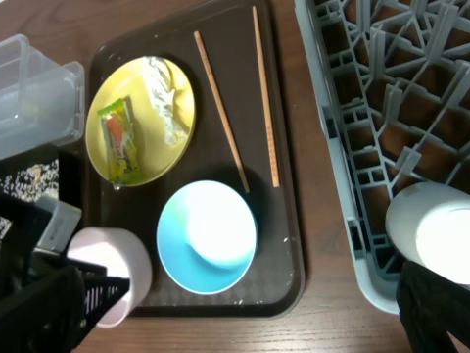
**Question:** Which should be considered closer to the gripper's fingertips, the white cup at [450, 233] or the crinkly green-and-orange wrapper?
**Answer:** the white cup

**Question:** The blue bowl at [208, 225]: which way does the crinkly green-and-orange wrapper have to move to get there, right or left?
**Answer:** right

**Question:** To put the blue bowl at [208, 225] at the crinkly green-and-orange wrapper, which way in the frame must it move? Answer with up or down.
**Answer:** up

